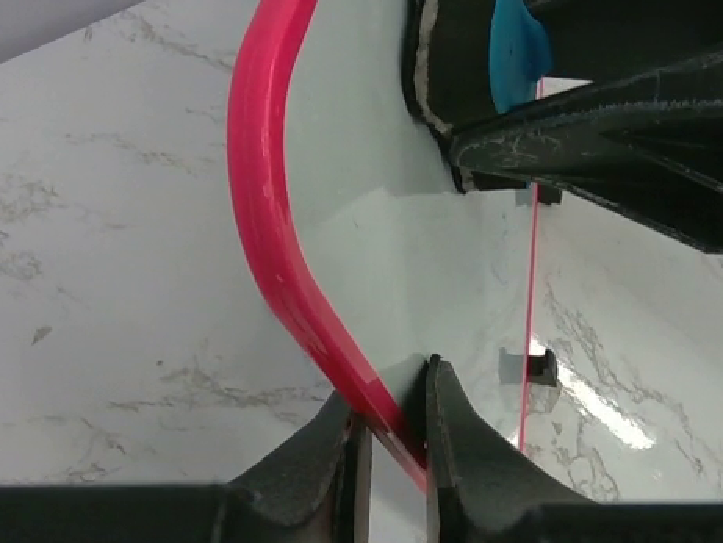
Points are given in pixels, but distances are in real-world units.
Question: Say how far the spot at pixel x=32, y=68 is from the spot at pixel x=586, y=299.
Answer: 40.0cm

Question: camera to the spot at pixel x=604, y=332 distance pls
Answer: 40.4cm

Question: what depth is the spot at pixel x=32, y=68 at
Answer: 41.9cm

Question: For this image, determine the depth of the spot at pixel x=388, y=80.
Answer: 12.4cm

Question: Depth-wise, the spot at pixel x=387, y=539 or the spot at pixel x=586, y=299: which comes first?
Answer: the spot at pixel x=387, y=539

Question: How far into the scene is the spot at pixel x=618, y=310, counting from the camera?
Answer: 41.6cm

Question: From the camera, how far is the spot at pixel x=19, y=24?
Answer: 41.9cm

